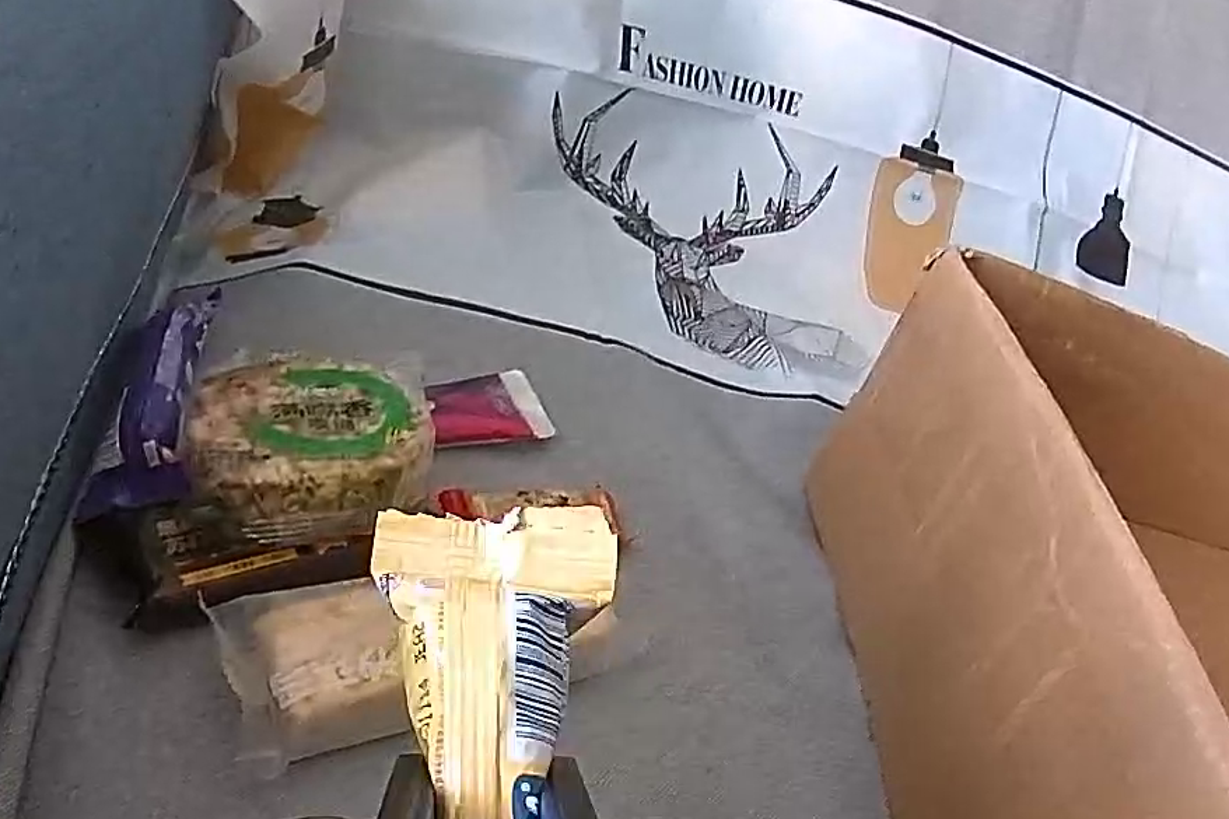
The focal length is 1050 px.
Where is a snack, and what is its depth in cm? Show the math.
Location: (300, 444)
Opposite edges: (181, 450), (433, 450)
Size in pixels = 433 − 181 = 252 px
True size ≈ 7.9 cm
Depth = focal length × true size / size in pixels = 1050 × 7.9 / 252 = 32.9 cm
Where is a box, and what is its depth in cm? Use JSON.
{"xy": [1163, 640], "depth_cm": 21.5}
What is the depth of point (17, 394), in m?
0.240
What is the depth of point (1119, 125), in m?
0.595
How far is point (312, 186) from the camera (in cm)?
52.9
